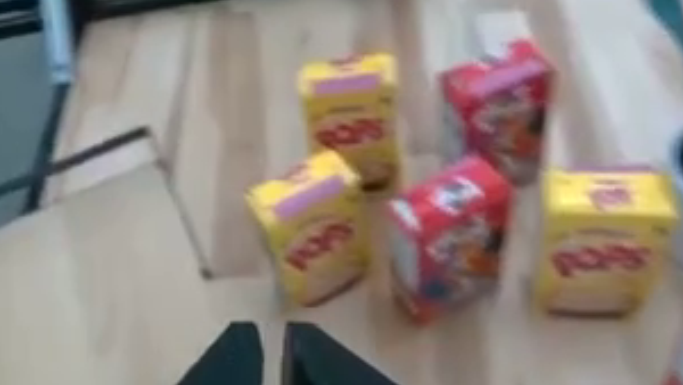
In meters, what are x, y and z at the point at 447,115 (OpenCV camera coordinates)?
(0.076, -0.058, 0.588)

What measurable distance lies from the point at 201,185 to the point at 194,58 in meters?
0.193

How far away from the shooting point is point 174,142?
741 millimetres

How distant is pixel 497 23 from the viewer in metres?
0.794

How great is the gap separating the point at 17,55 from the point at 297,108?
197.1 centimetres

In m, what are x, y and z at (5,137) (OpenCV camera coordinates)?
(-1.014, -0.169, 2.105)

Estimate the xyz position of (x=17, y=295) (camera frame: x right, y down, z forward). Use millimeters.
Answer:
(-214, 68, 457)

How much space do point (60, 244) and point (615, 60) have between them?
53.1 cm

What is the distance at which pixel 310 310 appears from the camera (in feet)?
1.959

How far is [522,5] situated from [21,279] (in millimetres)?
575

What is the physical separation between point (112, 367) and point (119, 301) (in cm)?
4.6

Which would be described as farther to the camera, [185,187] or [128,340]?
[185,187]

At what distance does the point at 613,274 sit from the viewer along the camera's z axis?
1.725 ft

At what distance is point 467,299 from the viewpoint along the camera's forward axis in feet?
1.897

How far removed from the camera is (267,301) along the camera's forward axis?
0.608 metres

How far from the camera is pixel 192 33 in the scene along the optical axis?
0.855m

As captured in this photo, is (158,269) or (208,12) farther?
(208,12)

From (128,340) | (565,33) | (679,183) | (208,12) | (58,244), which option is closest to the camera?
(128,340)

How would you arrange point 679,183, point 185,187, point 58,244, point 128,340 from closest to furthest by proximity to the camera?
point 128,340
point 58,244
point 679,183
point 185,187

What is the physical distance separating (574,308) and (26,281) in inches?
15.21

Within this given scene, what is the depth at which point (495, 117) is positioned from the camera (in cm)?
58.1

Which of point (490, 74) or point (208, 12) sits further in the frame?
point (208, 12)

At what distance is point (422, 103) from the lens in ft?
2.407
